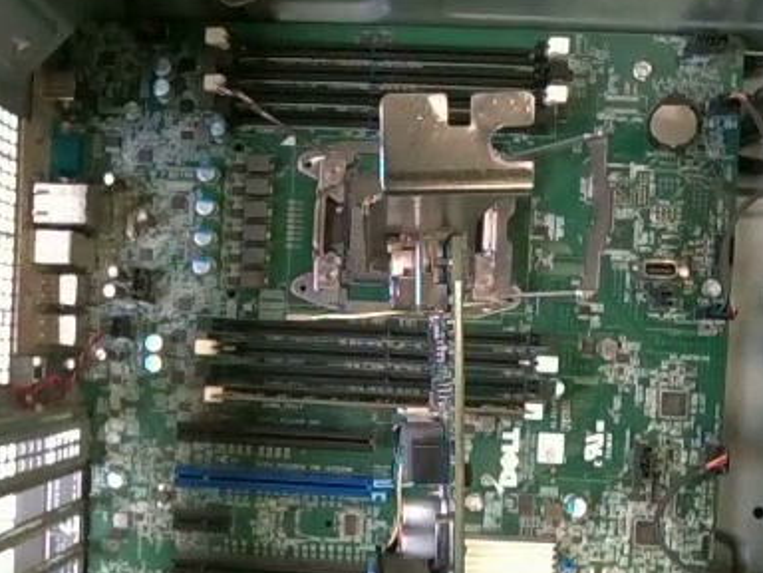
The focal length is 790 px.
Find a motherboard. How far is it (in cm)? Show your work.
Location: (261, 379)
Edge pixels: (82, 368), (725, 356)
Span in pixels = sqrt((725 - 82)^2 + (368 - 356)^2) = 643 px
Actual span ≈ 28.9 cm
Depth = focal length * actual span / span in pixels = 790 * 28.9 / 643 = 35.5 cm
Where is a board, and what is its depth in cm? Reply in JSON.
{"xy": [569, 476], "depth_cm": 34.7}
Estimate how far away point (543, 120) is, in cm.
33.9
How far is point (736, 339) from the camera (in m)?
0.35
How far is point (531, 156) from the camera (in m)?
0.34
